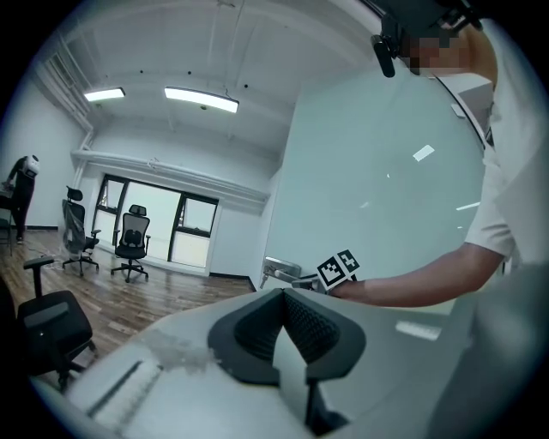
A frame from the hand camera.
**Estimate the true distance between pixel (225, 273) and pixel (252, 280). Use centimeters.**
Just about 67.4 centimeters.

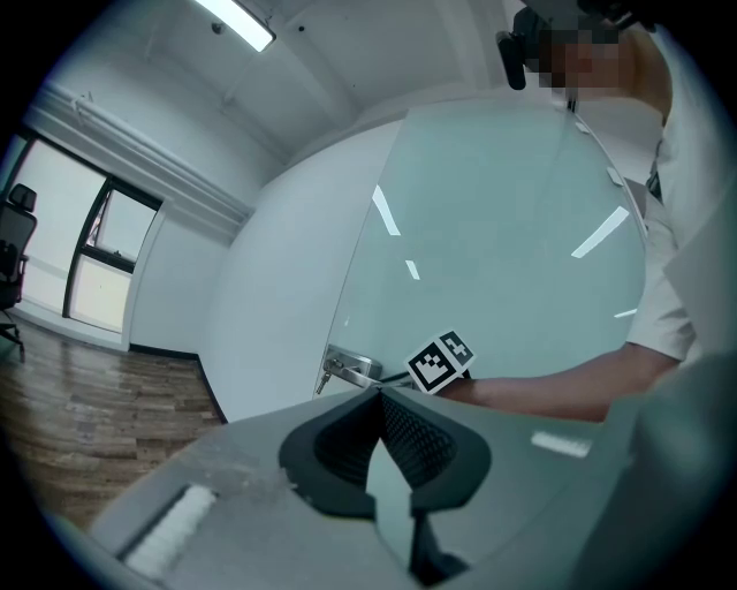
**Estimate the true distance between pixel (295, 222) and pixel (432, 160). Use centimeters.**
Just about 80.4 centimeters.

